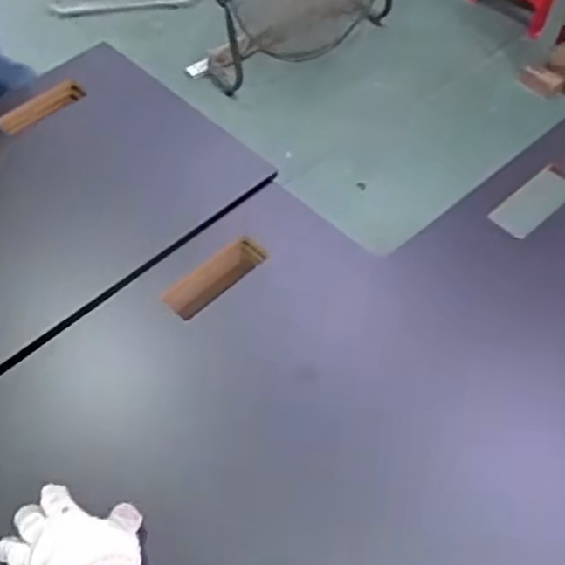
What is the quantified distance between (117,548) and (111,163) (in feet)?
2.081

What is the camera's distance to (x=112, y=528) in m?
0.507

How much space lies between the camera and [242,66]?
2.245 meters

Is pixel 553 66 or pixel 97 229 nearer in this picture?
pixel 97 229

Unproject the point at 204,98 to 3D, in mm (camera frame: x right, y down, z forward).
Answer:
(-256, -599, 2227)

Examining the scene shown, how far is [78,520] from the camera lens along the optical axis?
51.8 centimetres

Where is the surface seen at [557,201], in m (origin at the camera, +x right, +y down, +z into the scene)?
(0.323, -0.097, 0.858)

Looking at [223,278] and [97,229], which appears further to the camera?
[97,229]

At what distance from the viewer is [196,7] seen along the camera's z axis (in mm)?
2711

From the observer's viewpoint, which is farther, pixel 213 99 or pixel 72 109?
pixel 213 99

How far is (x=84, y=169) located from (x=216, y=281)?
11.85 inches

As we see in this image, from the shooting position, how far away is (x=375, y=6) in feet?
7.910

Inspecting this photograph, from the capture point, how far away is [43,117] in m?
0.939

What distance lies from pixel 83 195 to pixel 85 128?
3.95 inches

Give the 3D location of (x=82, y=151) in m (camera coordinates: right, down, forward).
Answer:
(-0.287, -0.188, 0.967)

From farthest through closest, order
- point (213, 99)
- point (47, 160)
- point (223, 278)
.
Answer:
point (213, 99), point (47, 160), point (223, 278)

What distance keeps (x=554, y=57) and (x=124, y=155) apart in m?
1.645

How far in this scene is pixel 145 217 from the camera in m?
1.005

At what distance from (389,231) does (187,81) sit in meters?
0.844

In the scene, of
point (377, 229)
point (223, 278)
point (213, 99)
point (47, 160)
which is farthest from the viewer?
point (213, 99)

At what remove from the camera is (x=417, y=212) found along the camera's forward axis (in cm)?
204.4

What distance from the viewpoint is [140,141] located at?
1.004 metres

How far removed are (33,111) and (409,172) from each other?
4.456 feet
